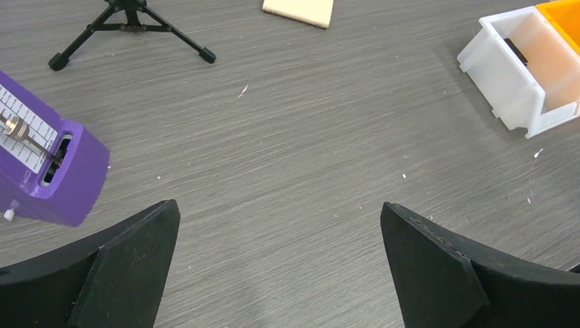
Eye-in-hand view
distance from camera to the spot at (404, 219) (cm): 12.2
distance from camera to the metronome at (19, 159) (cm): 27.8
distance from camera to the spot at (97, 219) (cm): 36.5
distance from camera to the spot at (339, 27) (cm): 55.5
